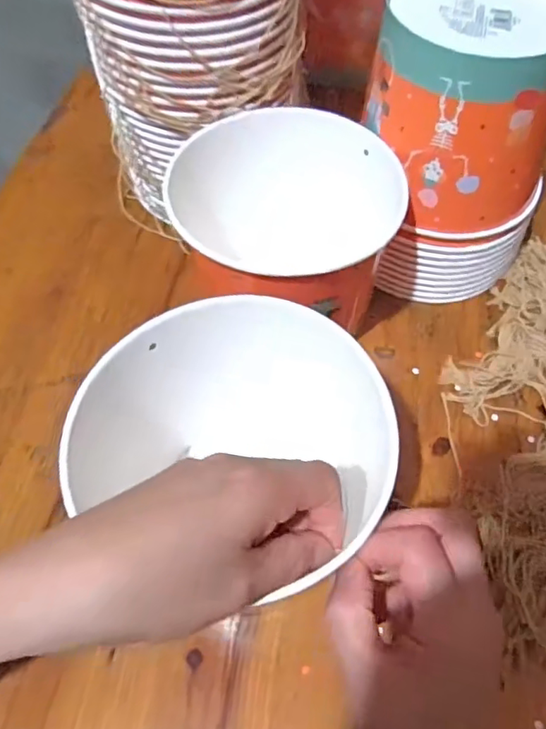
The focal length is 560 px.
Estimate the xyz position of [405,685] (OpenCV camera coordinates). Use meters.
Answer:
(0.080, 0.191, 0.330)

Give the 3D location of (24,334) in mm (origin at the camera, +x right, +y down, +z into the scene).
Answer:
(-205, -26, 497)

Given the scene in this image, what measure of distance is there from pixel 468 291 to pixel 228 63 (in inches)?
10.65

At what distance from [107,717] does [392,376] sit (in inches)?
11.74

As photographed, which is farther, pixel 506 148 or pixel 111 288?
pixel 111 288

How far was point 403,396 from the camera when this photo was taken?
0.45 meters

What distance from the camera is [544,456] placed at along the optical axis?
39.4cm

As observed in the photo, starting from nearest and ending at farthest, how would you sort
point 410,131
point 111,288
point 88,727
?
point 88,727
point 410,131
point 111,288

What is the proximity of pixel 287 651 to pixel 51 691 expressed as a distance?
14.0cm

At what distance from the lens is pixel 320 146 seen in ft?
1.42

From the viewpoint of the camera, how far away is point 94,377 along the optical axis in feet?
1.00

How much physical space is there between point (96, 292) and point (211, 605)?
367 mm

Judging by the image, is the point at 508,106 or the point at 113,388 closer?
the point at 113,388

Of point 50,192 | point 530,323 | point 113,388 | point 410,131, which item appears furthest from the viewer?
point 50,192

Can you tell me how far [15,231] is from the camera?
1.817 ft

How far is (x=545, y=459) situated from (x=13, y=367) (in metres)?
0.42

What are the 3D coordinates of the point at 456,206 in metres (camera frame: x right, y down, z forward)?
(0.139, -0.119, 0.408)

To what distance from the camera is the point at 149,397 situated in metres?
0.31

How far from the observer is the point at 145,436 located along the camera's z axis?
11.80 inches

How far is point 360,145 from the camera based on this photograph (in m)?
0.42

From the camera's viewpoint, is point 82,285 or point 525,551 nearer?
point 525,551

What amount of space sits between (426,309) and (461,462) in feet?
0.49

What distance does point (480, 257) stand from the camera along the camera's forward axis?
460 millimetres
